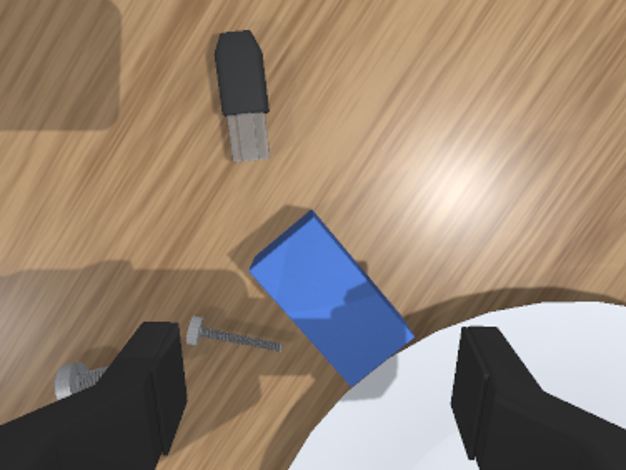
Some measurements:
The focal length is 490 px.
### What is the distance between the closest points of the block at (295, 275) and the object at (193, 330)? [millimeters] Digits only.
12

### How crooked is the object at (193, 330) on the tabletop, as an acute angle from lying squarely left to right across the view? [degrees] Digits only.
13

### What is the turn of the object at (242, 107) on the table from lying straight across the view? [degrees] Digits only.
84

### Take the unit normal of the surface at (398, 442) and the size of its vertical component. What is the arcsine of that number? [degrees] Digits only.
71

